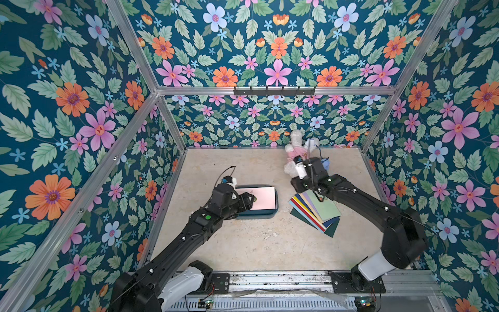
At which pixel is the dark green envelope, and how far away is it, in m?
(330, 232), 0.887 m
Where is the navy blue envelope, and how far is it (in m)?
(326, 224), 0.895 m
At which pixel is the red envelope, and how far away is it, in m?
(293, 201), 0.979 m
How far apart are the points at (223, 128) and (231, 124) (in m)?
0.06
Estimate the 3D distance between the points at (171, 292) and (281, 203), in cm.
60.7
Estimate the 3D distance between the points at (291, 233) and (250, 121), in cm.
65.3
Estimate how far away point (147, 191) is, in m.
0.92
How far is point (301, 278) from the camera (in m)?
0.77
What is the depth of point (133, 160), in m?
0.83
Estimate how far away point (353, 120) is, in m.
1.11
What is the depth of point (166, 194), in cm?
107.7
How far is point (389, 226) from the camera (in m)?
0.44
